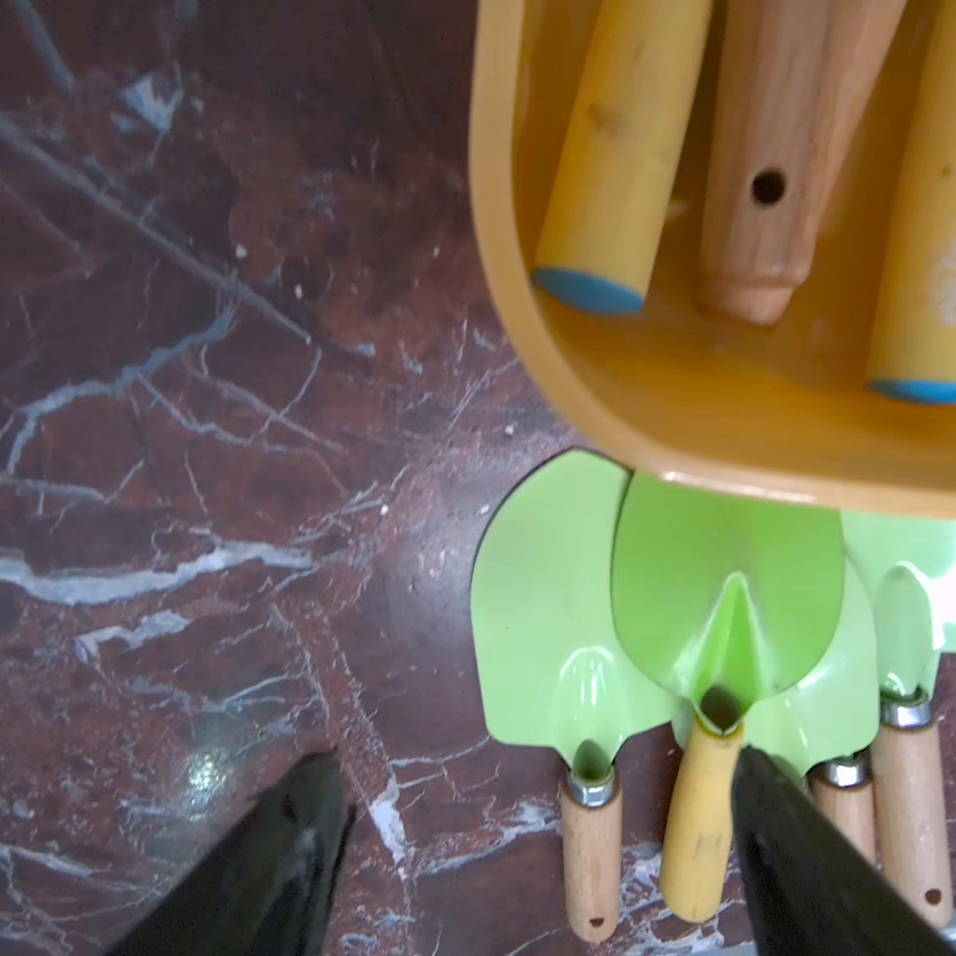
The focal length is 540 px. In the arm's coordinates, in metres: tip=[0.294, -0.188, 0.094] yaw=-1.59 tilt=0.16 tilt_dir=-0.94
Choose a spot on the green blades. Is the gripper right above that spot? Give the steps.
Green blades: pixel (549, 595)
Spot straight below the gripper: (500, 544)
Gap right in the image ≈ 0.015 m
Gap up in the image ≈ -0.016 m
Image right, in the arm's axes = (cos(yaw), sin(yaw)) = (cos(-1.59), sin(-1.59)) = (-0.019, -1.000)
Image up, in the arm's axes = (-sin(yaw), cos(yaw)) = (1.000, -0.019)
Move = gap right × image right + gap up × image up = 0.015 × (-0.019, -1.000) + (-0.016) × (1.000, -0.019) = (-0.016, -0.015) m
Target = tip + move = (0.294, -0.188) + (-0.016, -0.015) = (0.278, -0.203) m
Distance to move = √((-0.016)² + (-0.015)²) = 0.022 m
Lined up (within 0.02 m)? 0.022 ≥ 0.02, so no
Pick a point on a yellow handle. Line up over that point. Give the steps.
Yellow handle: pixel (697, 827)
Spot straight below the gripper: (500, 544)
Gap right in the image ≈ 0.069 m
Gap up in the image ≈ -0.104 m
Image right, in the arm's axes = (cos(yaw), sin(yaw)) = (cos(-1.59), sin(-1.59)) = (-0.019, -1.000)
Image up, in the arm's axes = (-sin(yaw), cos(yaw)) = (1.000, -0.019)
Move = gap right × image right + gap up × image up = 0.069 × (-0.019, -1.000) + (-0.104) × (1.000, -0.019) = (-0.105, -0.067) m
Target = tip + move = (0.294, -0.188) + (-0.105, -0.067) = (0.189, -0.255) m
Distance to move = √((-0.105)² + (-0.067)²) = 0.125 m
Lined up before moving (within 0.02 m)? 0.125 ≥ 0.02, so no
